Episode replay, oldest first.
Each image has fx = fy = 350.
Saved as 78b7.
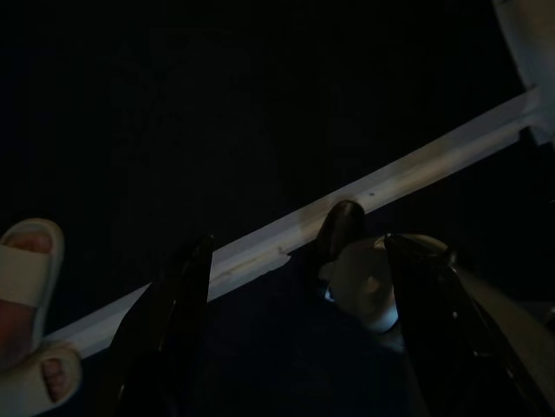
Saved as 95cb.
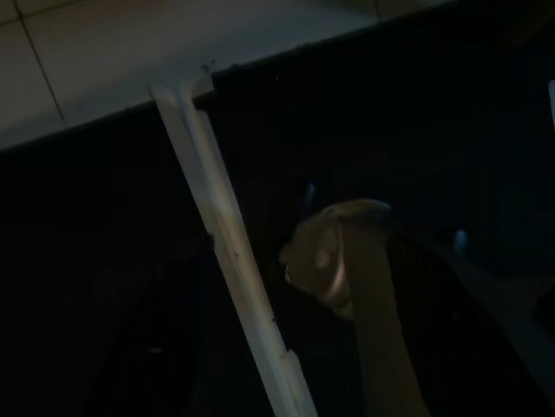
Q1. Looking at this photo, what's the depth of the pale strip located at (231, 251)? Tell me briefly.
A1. About 64.0 centimetres from the camera.

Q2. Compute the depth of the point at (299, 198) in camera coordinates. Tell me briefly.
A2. Roughly 60.8 centimetres.

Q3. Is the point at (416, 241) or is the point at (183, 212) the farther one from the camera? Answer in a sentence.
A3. The point at (183, 212) is more distant.

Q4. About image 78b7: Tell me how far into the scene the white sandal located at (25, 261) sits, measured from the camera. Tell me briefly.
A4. 59.8 centimetres, roughly.

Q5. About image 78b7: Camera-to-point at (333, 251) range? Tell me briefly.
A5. Estimated at 58.7 centimetres.

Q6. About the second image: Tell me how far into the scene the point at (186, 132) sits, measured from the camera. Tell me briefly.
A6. Around 59.7 centimetres.

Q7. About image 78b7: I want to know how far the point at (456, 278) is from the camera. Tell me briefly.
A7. Close to 7.9 centimetres.

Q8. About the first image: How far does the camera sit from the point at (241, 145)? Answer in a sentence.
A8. The point at (241, 145) sits about 61.8 centimetres away.

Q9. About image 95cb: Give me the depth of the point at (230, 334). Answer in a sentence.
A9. The point at (230, 334) sits about 66.4 centimetres away.

